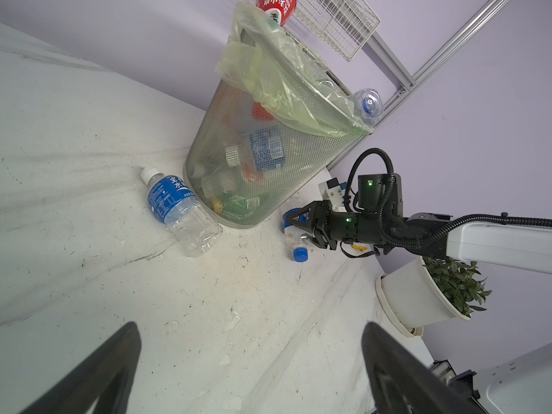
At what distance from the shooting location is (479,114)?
2.416ft

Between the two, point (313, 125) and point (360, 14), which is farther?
point (360, 14)

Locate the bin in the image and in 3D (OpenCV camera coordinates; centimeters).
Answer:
(251, 161), at (-4.0, -6.6, 36.0)

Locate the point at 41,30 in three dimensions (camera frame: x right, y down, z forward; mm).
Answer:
(-476, -336, 422)

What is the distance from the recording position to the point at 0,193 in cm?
24.8

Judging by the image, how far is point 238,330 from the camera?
0.354 meters

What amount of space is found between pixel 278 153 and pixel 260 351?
11.12 inches

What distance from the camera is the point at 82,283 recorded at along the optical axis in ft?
0.840

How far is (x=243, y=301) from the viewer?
38.9cm

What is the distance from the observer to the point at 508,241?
1.144 ft

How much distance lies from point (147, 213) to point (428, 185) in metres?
0.831

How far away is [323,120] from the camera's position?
0.292 m

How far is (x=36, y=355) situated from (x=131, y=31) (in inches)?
22.54

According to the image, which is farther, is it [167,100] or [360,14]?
[360,14]

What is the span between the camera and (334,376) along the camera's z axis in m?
0.425

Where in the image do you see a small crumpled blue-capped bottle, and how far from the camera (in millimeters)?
[296,238], 542 millimeters

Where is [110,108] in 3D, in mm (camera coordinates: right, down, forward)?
(-330, -184, 431)

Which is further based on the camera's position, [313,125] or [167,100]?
[167,100]

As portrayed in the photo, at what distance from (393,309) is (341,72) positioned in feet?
2.179
